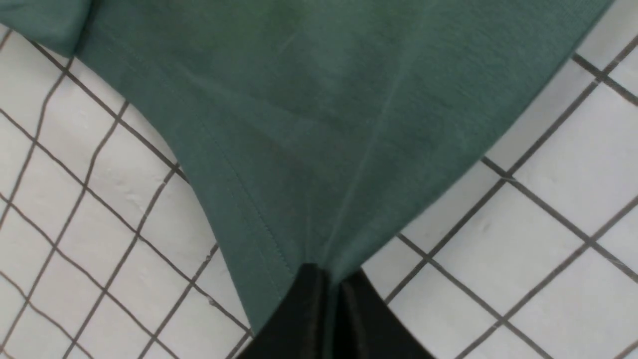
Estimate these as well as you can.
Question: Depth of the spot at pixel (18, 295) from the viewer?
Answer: 28.2 cm

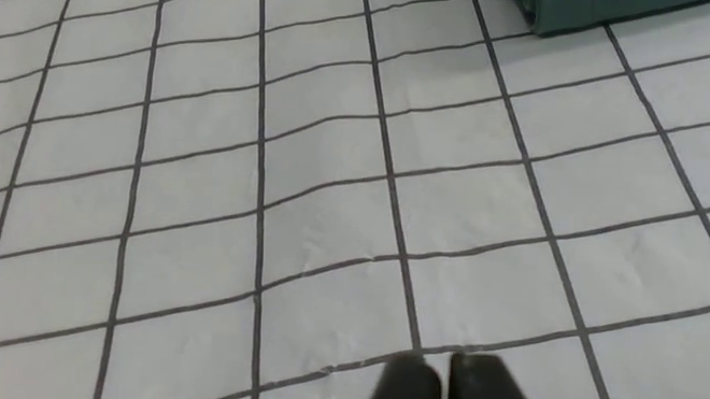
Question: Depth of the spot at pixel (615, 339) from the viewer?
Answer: 26.7 cm

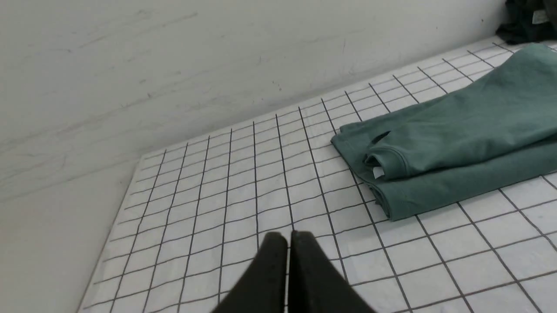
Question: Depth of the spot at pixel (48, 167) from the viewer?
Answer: 82.6 cm

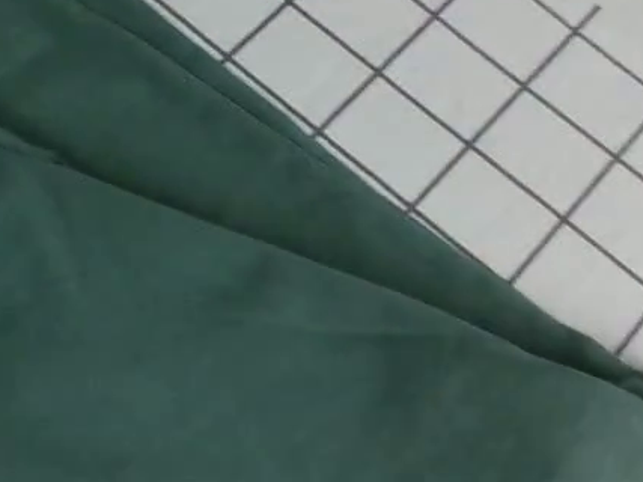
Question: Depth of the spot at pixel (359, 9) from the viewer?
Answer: 56.0 cm

